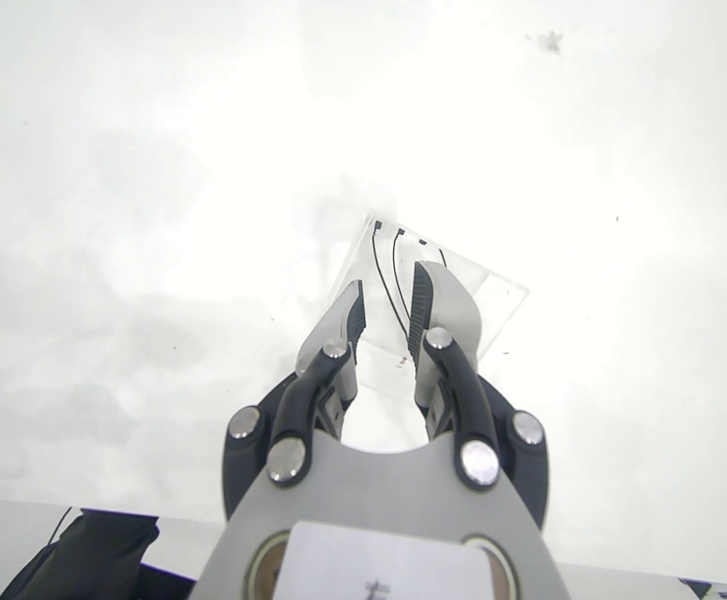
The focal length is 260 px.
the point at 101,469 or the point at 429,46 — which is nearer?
the point at 429,46

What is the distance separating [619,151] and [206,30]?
0.759 feet

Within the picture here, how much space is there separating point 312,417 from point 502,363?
0.540 feet

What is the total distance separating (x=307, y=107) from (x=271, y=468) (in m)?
0.16

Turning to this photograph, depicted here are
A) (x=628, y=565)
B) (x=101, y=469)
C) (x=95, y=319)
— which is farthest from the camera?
(x=628, y=565)

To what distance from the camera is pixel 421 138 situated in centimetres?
14.3

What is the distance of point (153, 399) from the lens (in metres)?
0.20

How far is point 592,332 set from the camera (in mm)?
179

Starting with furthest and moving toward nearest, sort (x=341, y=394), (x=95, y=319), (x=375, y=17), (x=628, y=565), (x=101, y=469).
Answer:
(x=628, y=565), (x=101, y=469), (x=95, y=319), (x=375, y=17), (x=341, y=394)

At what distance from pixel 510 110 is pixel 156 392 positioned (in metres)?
0.31

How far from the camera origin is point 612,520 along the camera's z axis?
236 mm

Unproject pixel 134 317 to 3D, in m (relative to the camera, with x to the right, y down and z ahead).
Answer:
(-0.176, 0.026, 0.178)

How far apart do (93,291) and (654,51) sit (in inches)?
14.32

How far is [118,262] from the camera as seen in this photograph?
16.7 cm

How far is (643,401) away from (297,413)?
10.43 inches

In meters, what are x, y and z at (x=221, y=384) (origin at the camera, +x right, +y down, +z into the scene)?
(-0.127, 0.080, 0.195)

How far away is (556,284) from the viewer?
16.8 centimetres

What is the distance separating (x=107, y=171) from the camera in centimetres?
15.0

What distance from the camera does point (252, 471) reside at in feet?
0.20

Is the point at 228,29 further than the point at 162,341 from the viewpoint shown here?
No

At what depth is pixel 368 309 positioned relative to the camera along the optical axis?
174mm

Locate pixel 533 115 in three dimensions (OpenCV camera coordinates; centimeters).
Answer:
(8.1, -9.1, 13.9)

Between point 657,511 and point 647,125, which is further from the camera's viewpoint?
point 657,511
